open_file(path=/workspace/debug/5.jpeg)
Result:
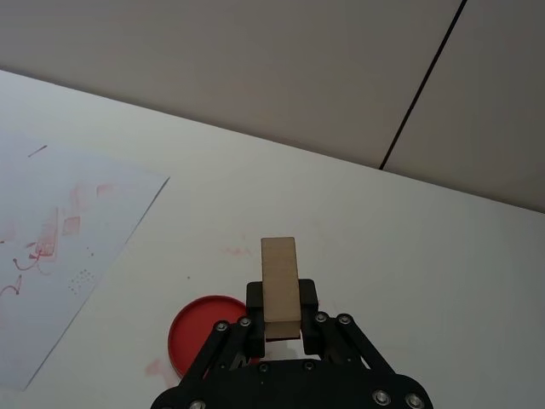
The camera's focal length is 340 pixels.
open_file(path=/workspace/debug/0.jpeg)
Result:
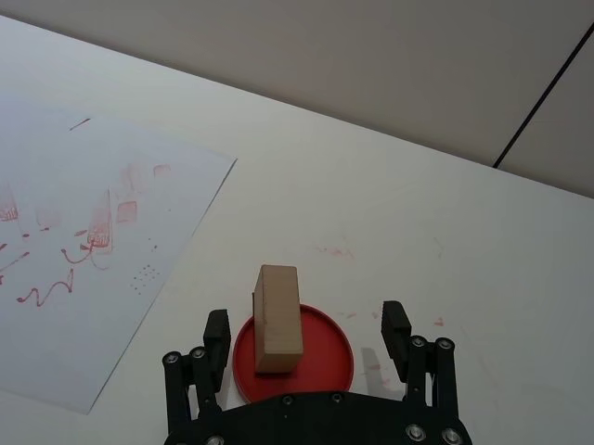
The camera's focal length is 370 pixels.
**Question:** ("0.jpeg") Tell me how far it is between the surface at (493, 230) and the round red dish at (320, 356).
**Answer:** approximately 182 mm

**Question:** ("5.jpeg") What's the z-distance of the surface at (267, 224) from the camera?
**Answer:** approximately 309 mm

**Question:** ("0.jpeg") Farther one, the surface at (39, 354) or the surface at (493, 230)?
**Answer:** the surface at (493, 230)

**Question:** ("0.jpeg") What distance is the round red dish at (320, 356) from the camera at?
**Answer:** approximately 207 mm

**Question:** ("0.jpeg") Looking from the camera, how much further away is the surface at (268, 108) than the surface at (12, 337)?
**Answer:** approximately 132 mm

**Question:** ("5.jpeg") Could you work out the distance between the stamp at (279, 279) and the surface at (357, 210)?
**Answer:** approximately 199 mm

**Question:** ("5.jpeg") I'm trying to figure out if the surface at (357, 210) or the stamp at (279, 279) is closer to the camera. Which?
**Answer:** the stamp at (279, 279)

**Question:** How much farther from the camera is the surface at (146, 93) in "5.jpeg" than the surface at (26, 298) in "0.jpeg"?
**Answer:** 226 mm

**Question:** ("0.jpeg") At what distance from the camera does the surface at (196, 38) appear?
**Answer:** approximately 377 mm

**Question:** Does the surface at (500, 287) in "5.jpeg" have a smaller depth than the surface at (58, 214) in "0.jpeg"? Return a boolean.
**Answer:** false

